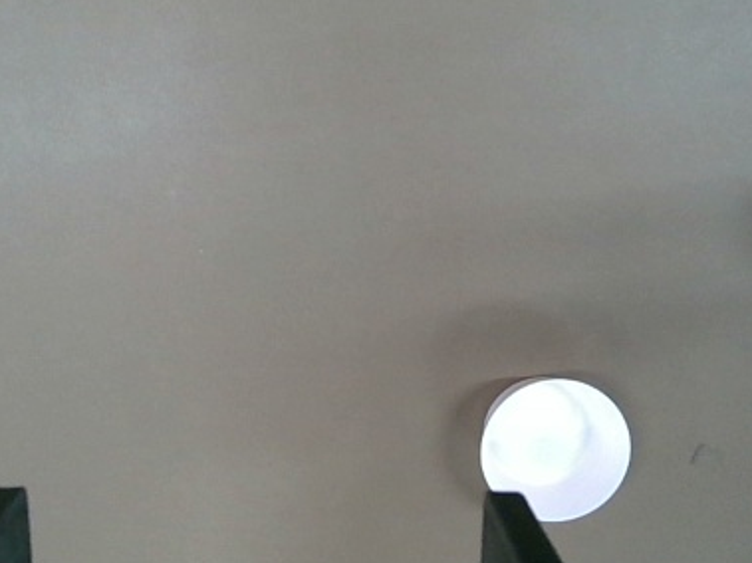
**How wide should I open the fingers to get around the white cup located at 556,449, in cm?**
12.3 centimeters

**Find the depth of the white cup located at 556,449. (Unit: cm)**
64.7 centimeters

